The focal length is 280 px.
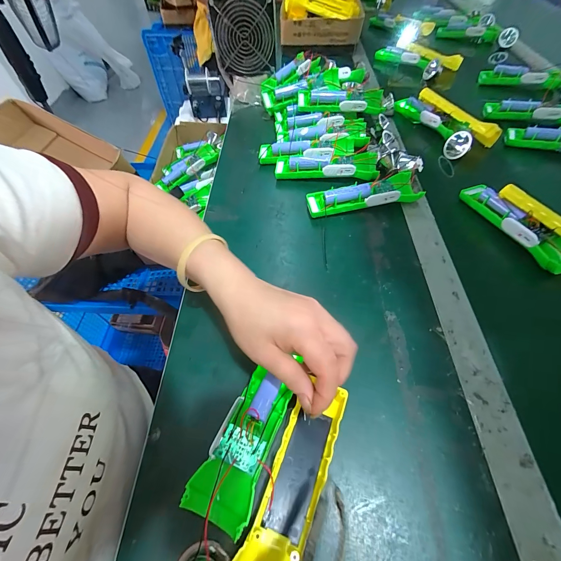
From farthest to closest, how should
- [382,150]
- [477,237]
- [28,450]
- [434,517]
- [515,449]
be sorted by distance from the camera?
[382,150]
[477,237]
[515,449]
[434,517]
[28,450]

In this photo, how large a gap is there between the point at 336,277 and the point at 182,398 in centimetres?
22.2

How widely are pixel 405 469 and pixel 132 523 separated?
0.231 metres

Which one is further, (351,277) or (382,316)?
(351,277)

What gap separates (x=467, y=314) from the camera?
12.58 inches

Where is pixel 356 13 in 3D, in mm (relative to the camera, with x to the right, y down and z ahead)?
(211, -740, 767)

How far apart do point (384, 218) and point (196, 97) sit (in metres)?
0.858

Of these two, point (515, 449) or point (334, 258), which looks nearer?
point (515, 449)

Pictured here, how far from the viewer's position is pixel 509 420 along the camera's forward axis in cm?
25.3

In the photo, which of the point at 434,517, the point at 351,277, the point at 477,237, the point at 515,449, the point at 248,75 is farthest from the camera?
the point at 248,75

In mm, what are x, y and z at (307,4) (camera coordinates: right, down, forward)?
(69, -722, 724)

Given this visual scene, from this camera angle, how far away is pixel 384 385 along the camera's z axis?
27.8 centimetres

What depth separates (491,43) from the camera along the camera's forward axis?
2.769ft

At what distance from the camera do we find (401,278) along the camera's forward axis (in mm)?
349

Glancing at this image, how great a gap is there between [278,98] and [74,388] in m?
0.598

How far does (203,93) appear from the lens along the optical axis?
917mm

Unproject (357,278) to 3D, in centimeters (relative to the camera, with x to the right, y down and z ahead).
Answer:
(9.8, -0.3, 35.0)

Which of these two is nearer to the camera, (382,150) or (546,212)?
(546,212)

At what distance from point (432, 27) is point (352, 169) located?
0.864 meters

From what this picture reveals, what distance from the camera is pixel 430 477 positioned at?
233 mm

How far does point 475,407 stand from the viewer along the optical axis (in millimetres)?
260

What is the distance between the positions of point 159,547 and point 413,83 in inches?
41.01

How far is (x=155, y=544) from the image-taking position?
0.218m
